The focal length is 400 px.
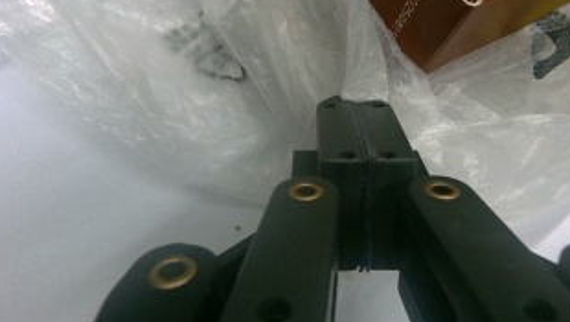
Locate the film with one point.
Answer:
(238, 28)

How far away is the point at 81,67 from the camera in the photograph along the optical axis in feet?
0.383

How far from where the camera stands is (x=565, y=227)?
0.119 meters

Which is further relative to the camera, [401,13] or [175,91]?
[175,91]

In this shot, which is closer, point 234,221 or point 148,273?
point 148,273

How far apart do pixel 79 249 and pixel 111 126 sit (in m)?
0.034

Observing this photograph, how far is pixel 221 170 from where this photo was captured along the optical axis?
116 millimetres

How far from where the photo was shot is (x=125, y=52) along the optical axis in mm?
121

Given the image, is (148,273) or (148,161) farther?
(148,161)

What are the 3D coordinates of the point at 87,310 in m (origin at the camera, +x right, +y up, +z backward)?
(-0.047, -0.035, -0.102)

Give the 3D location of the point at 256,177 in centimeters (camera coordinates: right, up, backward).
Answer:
(-0.7, -0.4, -11.0)

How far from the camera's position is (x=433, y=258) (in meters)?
0.061

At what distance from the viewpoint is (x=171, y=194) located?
114 millimetres

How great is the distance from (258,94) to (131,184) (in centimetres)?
4.3

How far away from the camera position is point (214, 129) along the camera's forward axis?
12.0cm

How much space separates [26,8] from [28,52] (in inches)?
0.52

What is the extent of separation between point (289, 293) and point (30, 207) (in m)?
0.087

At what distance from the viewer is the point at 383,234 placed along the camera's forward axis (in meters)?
0.080
